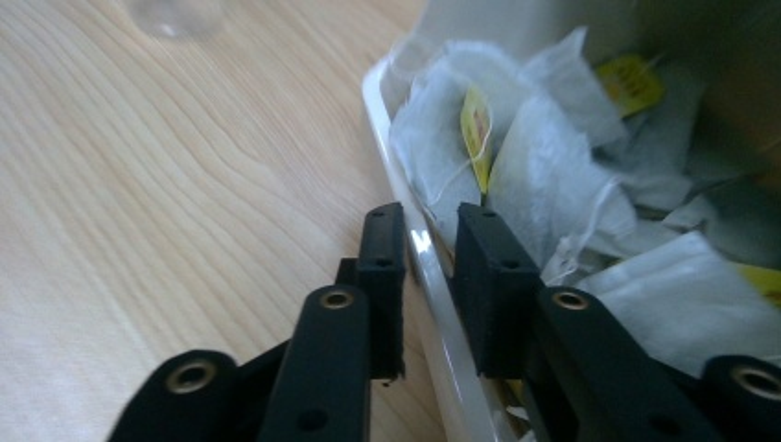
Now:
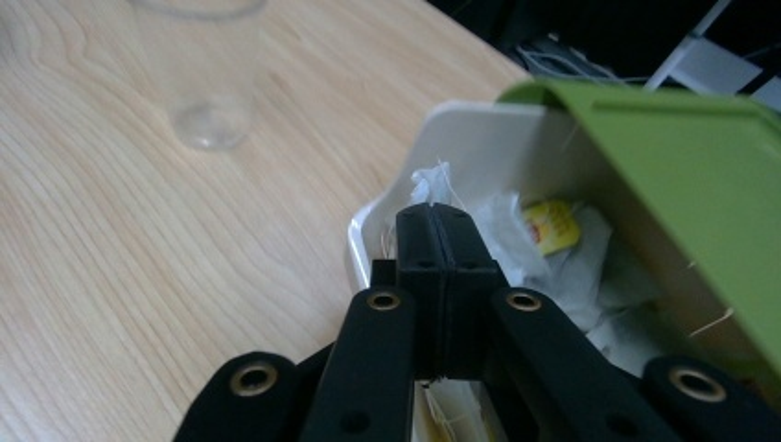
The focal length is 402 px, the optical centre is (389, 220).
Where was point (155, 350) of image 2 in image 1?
[104, 254]
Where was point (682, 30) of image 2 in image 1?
out of view
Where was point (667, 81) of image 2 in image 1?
out of view
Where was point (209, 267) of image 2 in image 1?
[170, 165]
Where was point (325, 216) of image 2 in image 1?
[311, 109]
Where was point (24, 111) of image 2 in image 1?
out of view
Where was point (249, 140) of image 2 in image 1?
[222, 29]
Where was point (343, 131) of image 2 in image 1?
[335, 18]
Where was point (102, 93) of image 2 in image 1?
out of view
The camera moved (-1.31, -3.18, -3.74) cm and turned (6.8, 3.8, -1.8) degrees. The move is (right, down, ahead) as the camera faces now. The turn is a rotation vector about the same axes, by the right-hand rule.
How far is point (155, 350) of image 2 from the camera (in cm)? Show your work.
In image 1: (104, 254)
Lens distortion: small
Corrected for the turn = (104, 254) rotated by (-6.8, -3.8, 1.8) degrees = (55, 296)
Parallax in x = 55 - 155 = -100 px
Pixels from centre = 55 - 389 = -334 px
Depth = (focal length · move right - pixels from centre · move ahead) / parallax = (402 · (-1.31) - (-334) · (-3.74)) / (-100) = (-526.62 - 1249.16) / (-100) = -1775.78 / (-100) = 17.8 cm
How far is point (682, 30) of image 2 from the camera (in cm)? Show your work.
In image 1: out of view, so can't triangulate
Depth by eye ≈ 155.5 cm
